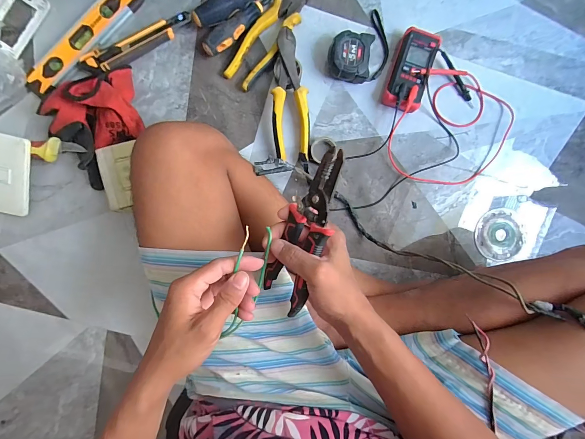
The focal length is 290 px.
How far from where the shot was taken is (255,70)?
1.530ft

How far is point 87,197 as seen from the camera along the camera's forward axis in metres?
0.486

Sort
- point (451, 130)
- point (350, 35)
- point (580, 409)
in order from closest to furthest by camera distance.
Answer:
point (580, 409), point (350, 35), point (451, 130)

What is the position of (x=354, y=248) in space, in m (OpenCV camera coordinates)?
(0.108, 0.051, 0.502)

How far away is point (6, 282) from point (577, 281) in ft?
2.618

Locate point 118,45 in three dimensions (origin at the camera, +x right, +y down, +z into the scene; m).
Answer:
(-0.263, -0.263, 0.450)

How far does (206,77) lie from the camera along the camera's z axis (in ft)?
1.569

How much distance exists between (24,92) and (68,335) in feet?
1.292

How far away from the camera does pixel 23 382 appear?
481 millimetres

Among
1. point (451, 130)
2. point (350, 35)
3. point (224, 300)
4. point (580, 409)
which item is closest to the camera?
point (224, 300)

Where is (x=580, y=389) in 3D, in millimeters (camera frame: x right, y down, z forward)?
(316, 187, 316)

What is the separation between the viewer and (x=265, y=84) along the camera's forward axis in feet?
1.579

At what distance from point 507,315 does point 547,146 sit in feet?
1.101

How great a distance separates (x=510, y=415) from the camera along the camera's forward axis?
32.7 cm

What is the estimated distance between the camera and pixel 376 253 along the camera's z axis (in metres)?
0.503

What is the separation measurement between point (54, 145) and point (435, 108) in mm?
605

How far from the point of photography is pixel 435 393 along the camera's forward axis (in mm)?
283

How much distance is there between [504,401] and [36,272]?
0.686 meters

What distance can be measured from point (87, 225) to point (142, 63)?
0.280m

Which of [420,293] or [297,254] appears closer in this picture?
[297,254]

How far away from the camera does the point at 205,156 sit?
0.351 m

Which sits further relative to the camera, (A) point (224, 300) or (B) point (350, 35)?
(B) point (350, 35)

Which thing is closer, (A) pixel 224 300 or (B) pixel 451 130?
(A) pixel 224 300
